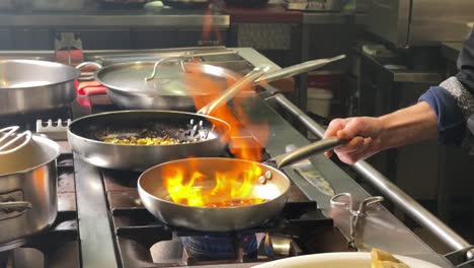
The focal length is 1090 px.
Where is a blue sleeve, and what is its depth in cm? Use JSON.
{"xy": [446, 115], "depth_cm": 205.3}
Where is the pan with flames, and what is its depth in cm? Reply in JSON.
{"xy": [223, 181], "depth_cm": 174.2}
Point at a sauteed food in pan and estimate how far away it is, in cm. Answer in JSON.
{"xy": [153, 135], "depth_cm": 195.6}
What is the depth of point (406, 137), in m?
2.018
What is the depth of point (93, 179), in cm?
178.4
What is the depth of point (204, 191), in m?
1.715
